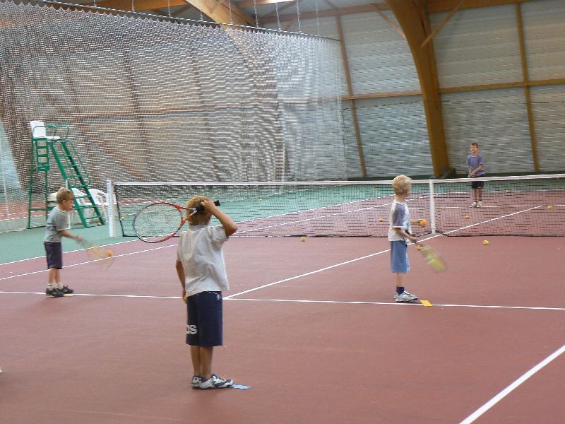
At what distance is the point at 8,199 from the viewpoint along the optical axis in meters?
17.8

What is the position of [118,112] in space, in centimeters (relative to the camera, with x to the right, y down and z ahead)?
(-396, -241, 1980)

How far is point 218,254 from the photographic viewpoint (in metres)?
5.49

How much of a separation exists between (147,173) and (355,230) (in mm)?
7272

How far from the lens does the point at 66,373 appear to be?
5.96 meters

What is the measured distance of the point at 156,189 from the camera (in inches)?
853

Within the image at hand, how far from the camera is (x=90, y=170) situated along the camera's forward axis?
19.6 m

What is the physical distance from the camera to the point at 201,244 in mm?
5410

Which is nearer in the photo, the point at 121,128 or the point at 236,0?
the point at 121,128

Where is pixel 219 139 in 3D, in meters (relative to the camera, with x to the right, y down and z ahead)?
(-1.66, -1.92, 21.84)

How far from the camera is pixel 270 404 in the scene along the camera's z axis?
4945 millimetres

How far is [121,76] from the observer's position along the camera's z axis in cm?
1991

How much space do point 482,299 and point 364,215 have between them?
10229 mm

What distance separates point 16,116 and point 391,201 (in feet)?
30.5

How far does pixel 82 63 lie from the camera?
18.9m

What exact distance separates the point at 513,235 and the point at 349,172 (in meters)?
15.8

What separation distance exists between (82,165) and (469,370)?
15.5 m

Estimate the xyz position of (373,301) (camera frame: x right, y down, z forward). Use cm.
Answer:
(90, 88, 807)

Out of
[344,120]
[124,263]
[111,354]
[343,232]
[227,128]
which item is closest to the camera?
[111,354]

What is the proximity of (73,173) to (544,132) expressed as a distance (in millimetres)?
14079

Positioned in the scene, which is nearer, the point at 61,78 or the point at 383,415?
the point at 383,415

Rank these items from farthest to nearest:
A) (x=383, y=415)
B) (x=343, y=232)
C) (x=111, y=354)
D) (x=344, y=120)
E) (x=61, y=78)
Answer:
(x=344, y=120) > (x=61, y=78) > (x=343, y=232) > (x=111, y=354) > (x=383, y=415)
